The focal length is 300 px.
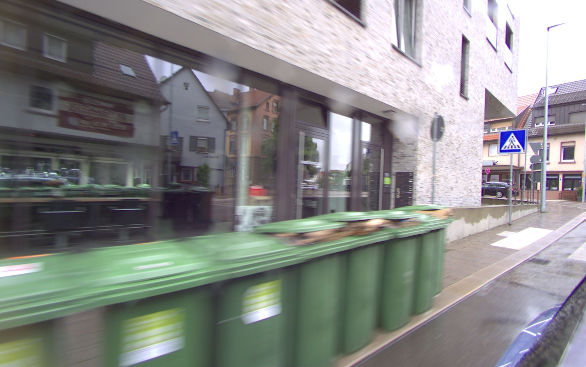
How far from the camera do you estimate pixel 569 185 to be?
29714 millimetres

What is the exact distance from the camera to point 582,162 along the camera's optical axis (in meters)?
28.8

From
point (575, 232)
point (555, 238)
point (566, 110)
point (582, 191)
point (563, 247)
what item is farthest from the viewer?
point (566, 110)

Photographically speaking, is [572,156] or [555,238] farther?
[572,156]

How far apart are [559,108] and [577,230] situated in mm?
30132

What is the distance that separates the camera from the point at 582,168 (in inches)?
1126

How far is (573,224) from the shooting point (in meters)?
9.88

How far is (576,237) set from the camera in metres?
8.16

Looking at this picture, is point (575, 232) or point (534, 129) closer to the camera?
point (575, 232)

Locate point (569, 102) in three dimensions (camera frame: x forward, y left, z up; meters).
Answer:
(30.31, -28.08, 7.45)

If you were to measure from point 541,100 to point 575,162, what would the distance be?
9.09m

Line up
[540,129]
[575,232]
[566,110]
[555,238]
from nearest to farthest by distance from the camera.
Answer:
[555,238]
[575,232]
[566,110]
[540,129]

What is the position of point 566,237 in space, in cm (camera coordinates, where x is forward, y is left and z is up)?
(744, -681, -136)

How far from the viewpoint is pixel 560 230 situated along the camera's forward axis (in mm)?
8286

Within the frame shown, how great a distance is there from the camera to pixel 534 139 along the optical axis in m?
33.1

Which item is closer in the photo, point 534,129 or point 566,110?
point 566,110

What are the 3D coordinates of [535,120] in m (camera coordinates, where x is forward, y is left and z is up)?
(33.22, -27.00, 6.30)

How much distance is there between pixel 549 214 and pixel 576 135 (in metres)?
25.0

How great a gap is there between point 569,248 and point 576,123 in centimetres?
3207

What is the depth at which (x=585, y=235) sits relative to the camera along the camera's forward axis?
27.1ft

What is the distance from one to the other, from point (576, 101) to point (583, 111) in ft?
3.64

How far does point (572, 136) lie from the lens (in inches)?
1162

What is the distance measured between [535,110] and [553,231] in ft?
110
